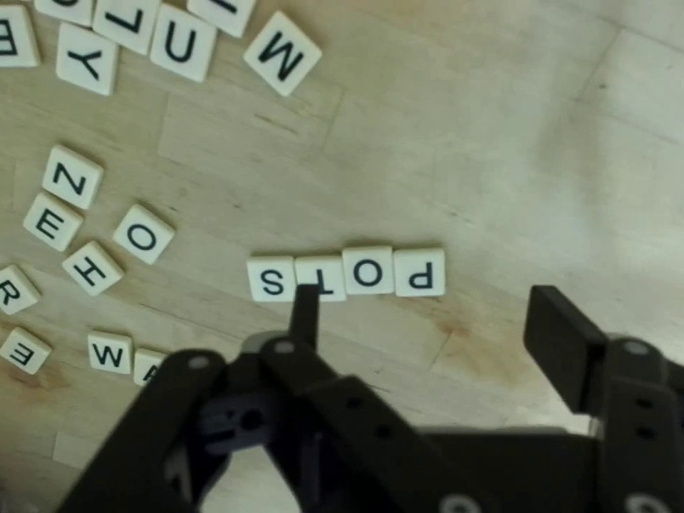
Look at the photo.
Operator: Compute the depth of the tile at <282, 55> in camera coordinates.
Robot: roughly 0.164 meters
Operator: For a two-finger grasp, how wide is the tile at <282, 55>?
Robot: roughly 0.019 meters
